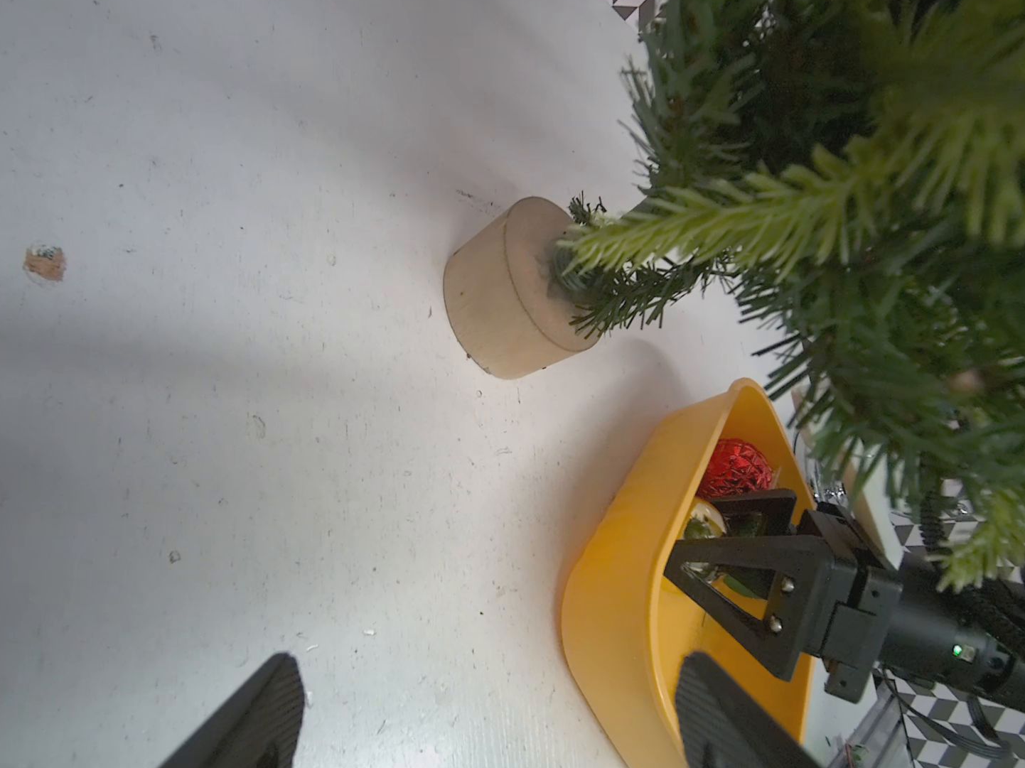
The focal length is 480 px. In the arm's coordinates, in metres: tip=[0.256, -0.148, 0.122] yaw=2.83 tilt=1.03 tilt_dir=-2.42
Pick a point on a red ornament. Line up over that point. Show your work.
Red ornament: at (736, 467)
Where the gripper would land: (255, 621)
Gap right in the image: about 0.307 m
Gap up in the image: about 0.083 m
Image right, in the arm's axes = (cos(yaw), sin(yaw)) = (cos(2.83), sin(2.83)) = (-0.952, 0.307)
Image up, in the arm's axes = (-sin(yaw), cos(yaw)) = (-0.307, -0.952)
Move = gap right * image right + gap up * image up = 0.307 * (-0.952, 0.307) + 0.083 * (-0.307, -0.952) = (-0.318, 0.015) m
Goal = tip + move = (0.256, -0.148) + (-0.318, 0.015) = (-0.062, -0.133) m
Distance to move = sqrt((-0.318)^2 + 0.015^2) = 0.318 m
Lined up to begin with (within 0.02 m)? 0.318 >= 0.02, so no
